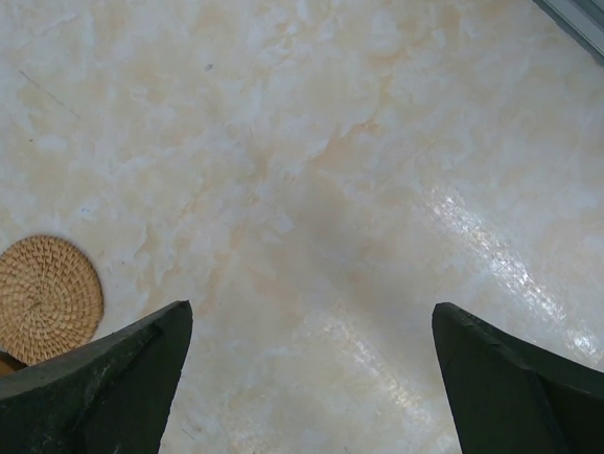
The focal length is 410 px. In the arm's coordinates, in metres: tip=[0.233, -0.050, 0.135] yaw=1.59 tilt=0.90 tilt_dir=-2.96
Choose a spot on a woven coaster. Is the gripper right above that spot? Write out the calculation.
Woven coaster: at (44, 288)
Where the gripper would land: (351, 285)
Error right in the picture ~ -0.229 m
Error up in the picture ~ -0.006 m
Picture right, in the arm's axes = (cos(yaw), sin(yaw)) = (cos(1.59), sin(1.59)) = (-0.019, 1.000)
Picture up, in the arm's axes = (-sin(yaw), cos(yaw)) = (-1.000, -0.019)
Move = error right * picture right + error up * picture up = -0.229 * (-0.019, 1.000) + (-0.006) * (-1.000, -0.019) = (0.010, -0.229) m
Goal = tip + move = (0.233, -0.050) + (0.010, -0.229) = (0.243, -0.279) m
Length of the move = sqrt(0.010**2 + (-0.229)**2) = 0.229 m
Lined up (within 0.02 m)? 0.229 >= 0.02, so no
